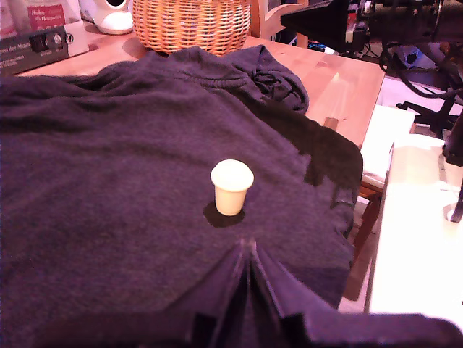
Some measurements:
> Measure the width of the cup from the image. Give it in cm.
3.2 centimeters
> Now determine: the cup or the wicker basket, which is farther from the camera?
the wicker basket
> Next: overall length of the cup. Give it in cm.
4.8 centimeters
